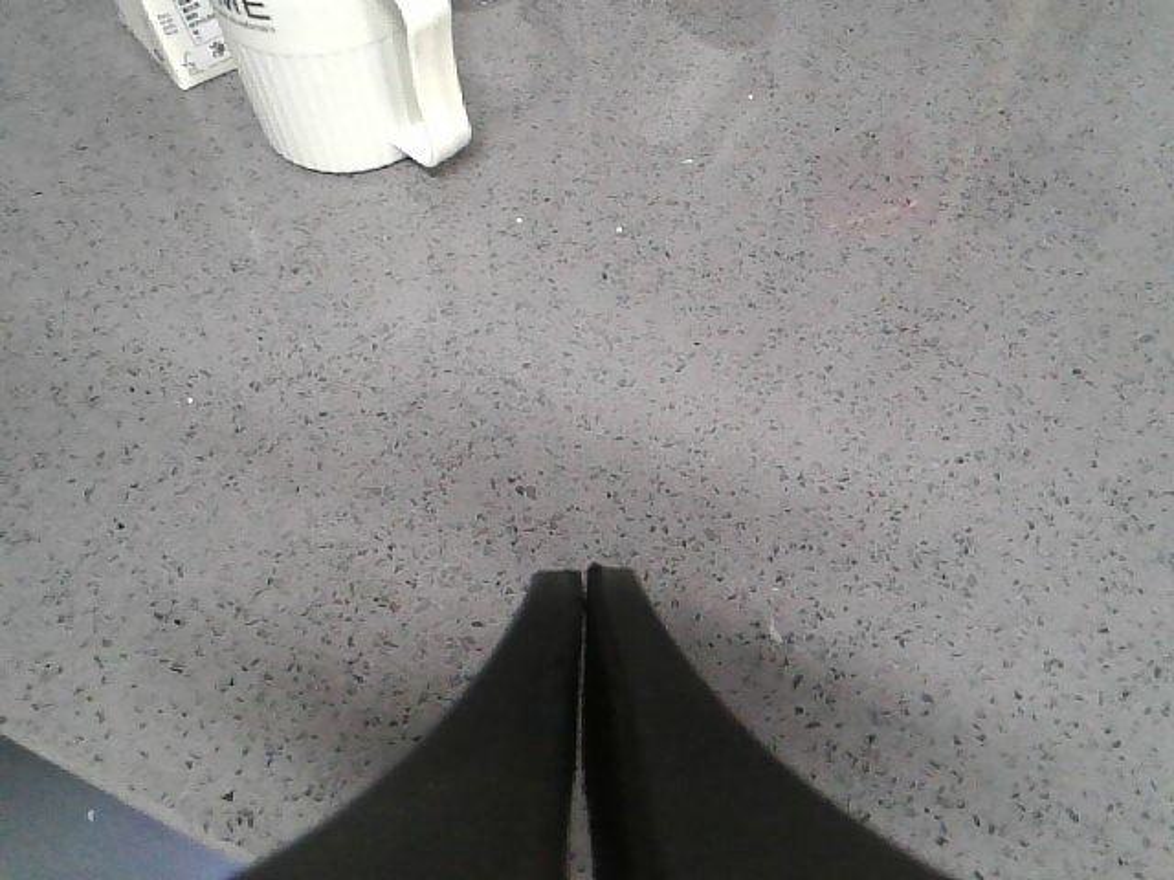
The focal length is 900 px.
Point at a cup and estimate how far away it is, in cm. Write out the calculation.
Location: (353, 87)
Edges: (244, 86), (459, 86)
Size in pixels = 459 - 244 = 215 px
Real size: about 8.2 cm
Depth = focal length * real size / size in pixels = 900 * 8.2 / 215 = 34.3 cm
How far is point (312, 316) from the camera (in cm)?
31.7
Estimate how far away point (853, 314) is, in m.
0.31
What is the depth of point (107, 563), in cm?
26.7
